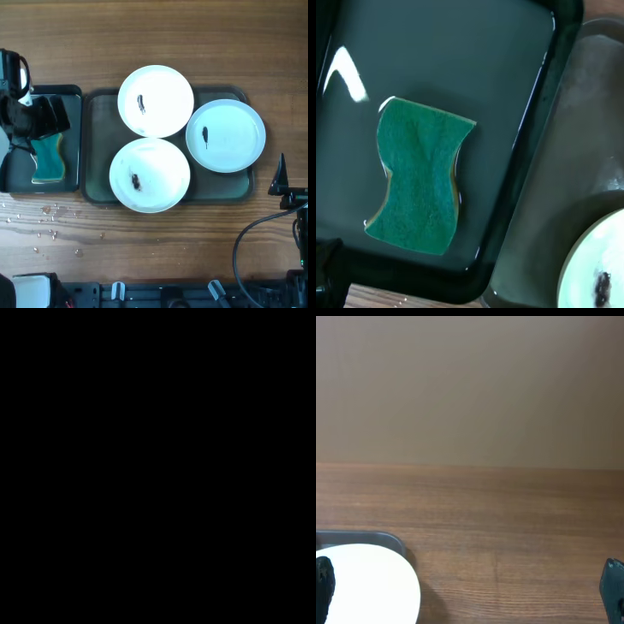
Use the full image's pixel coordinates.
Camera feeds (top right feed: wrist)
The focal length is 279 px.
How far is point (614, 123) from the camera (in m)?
0.265
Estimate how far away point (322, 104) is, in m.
0.224
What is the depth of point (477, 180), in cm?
25.1
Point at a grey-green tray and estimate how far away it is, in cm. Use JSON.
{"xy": [589, 128], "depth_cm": 26.2}
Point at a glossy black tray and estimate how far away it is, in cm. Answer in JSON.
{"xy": [508, 184], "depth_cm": 24.6}
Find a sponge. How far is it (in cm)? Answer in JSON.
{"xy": [419, 175], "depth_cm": 21.6}
